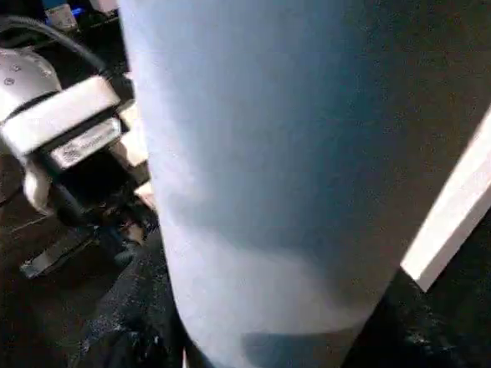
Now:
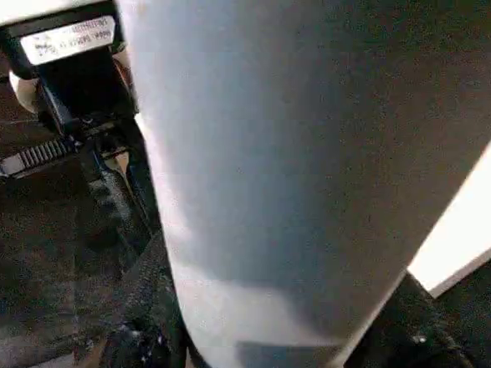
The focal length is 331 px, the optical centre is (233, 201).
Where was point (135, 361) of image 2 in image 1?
on the gripper
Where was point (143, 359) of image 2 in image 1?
on the gripper
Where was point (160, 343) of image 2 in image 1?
on the gripper
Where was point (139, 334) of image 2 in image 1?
on the gripper
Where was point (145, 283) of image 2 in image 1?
on the gripper
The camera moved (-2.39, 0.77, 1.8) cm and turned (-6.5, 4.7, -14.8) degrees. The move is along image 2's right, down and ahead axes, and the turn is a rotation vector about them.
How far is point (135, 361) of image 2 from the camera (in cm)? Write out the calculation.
Same point in image 1: it moves with the camera, so can't triangulate
Depth by eye ≈ 6.5 cm
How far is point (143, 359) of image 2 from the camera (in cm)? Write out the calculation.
Same point in image 1: it moves with the camera, so can't triangulate
Depth by eye ≈ 6.7 cm
